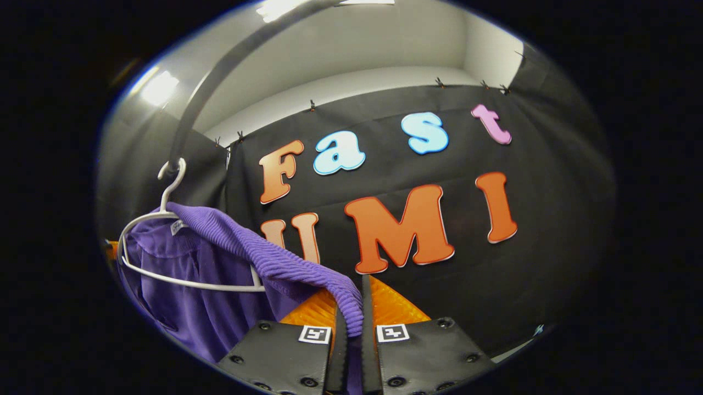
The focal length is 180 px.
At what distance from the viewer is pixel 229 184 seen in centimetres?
85.8

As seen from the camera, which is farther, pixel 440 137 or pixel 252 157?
pixel 252 157

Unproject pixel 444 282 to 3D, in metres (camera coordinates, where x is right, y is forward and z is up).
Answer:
(0.334, 0.521, -0.333)

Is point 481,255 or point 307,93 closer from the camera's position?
point 481,255

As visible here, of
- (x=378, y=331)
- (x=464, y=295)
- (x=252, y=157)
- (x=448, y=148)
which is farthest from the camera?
(x=252, y=157)

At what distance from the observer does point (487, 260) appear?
49.4 centimetres

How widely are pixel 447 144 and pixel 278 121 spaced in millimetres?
973

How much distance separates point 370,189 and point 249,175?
67.0cm

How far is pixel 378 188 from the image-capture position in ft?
2.130

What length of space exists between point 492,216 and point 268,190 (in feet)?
3.230

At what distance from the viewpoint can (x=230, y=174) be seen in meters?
0.884

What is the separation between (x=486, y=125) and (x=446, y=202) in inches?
23.02

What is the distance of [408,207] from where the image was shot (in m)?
0.604

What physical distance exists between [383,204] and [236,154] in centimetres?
98.2

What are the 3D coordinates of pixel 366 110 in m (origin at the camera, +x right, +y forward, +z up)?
(0.072, 0.819, 0.548)

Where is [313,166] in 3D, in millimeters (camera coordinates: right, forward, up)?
(-173, 755, 178)

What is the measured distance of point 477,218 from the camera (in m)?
0.541

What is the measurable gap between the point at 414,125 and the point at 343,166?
400 millimetres

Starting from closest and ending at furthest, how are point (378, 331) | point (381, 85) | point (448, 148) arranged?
point (378, 331) → point (448, 148) → point (381, 85)

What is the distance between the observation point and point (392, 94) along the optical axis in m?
0.838

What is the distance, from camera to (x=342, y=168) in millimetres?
717

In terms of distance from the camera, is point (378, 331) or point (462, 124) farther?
point (462, 124)

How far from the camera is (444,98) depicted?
76.3 centimetres
